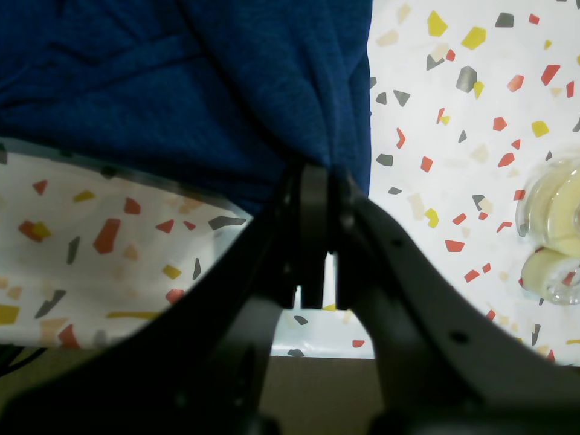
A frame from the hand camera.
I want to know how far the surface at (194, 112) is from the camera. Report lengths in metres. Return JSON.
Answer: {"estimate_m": 0.157}
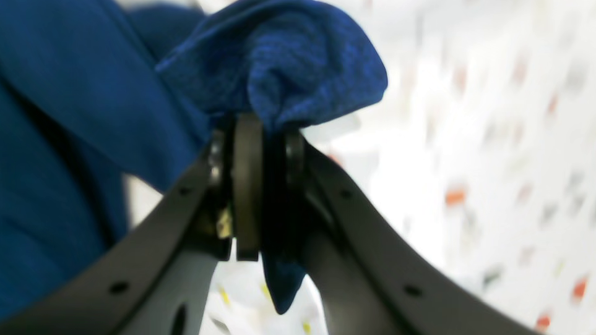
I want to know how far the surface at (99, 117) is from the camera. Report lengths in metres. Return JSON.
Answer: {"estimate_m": 0.143}
